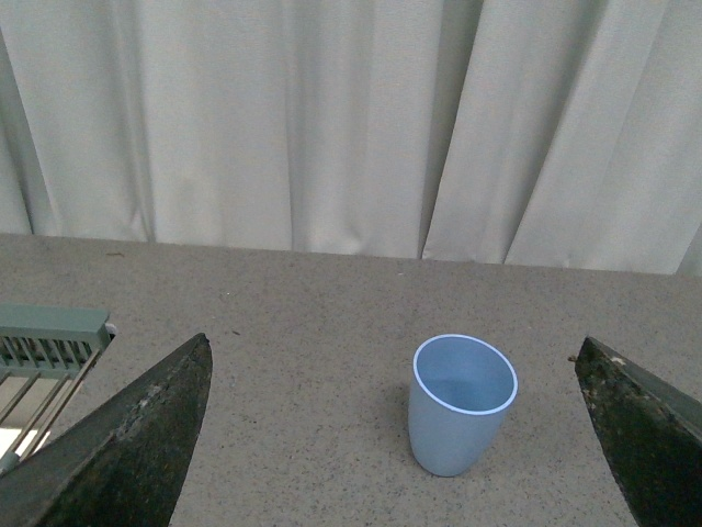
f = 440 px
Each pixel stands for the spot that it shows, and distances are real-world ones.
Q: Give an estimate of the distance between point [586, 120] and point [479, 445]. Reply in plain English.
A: Point [479, 445] lies at a distance from point [586, 120] of about 426 mm.
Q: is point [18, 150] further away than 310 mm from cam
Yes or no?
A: Yes
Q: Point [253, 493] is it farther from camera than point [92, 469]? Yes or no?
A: Yes
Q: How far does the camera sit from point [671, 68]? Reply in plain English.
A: Looking through the camera, point [671, 68] is about 515 mm away.
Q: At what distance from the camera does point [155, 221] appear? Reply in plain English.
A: The distance from the camera to point [155, 221] is 650 mm.
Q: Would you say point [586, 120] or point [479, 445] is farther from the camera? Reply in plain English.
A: Of point [586, 120] and point [479, 445], the one with the larger depth is point [586, 120].
